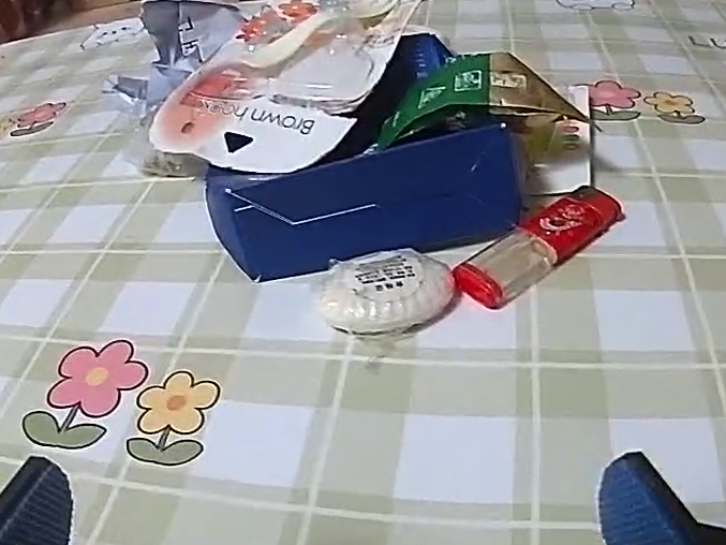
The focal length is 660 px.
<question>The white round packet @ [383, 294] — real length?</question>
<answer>About 5.0 centimetres.</answer>
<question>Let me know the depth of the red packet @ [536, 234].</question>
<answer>About 25.5 centimetres.</answer>
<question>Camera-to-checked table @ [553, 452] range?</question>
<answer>About 19.1 centimetres.</answer>
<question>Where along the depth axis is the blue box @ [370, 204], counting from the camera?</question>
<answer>About 25.8 centimetres.</answer>
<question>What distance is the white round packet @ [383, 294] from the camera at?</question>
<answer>About 23.6 centimetres.</answer>
